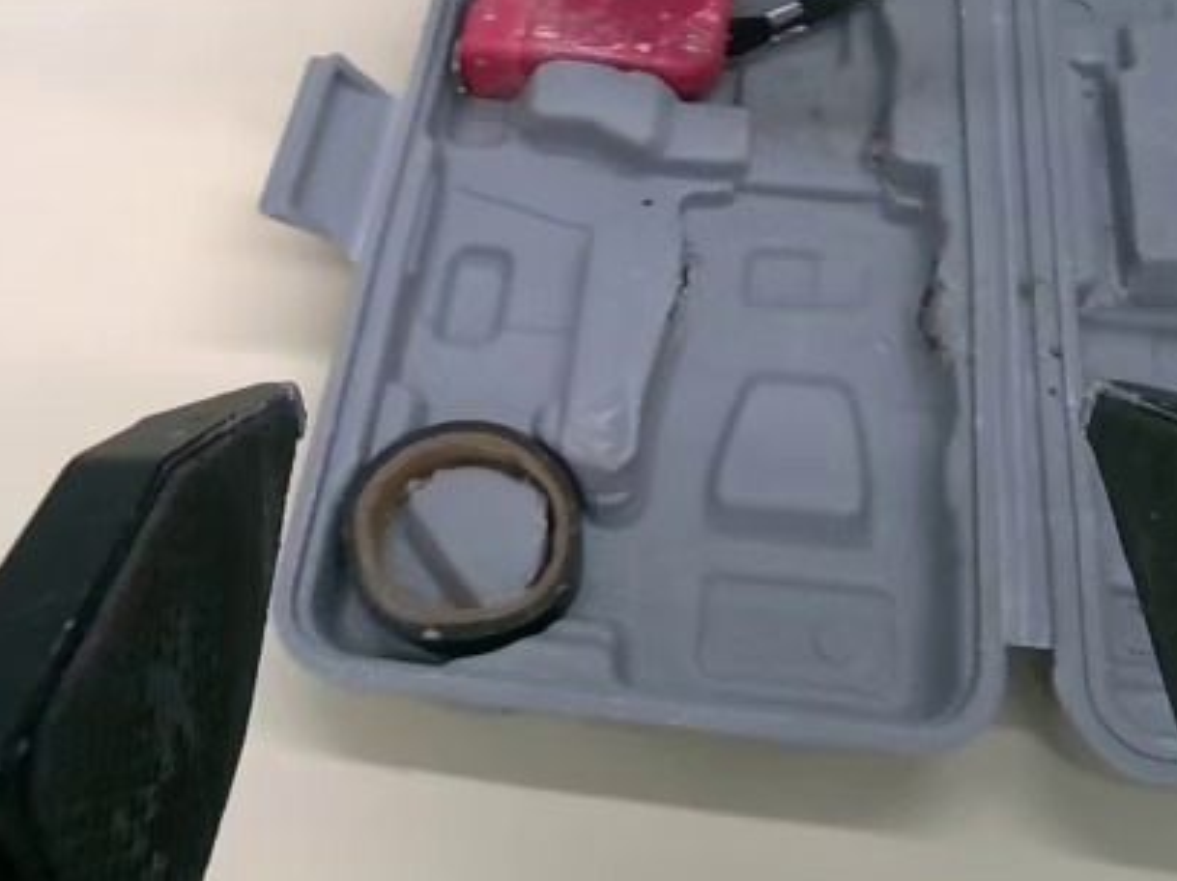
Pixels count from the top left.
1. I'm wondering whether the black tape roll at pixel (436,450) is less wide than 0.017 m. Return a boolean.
False
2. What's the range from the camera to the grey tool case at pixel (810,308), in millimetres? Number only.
233
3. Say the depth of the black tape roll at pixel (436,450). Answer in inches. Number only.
8.3
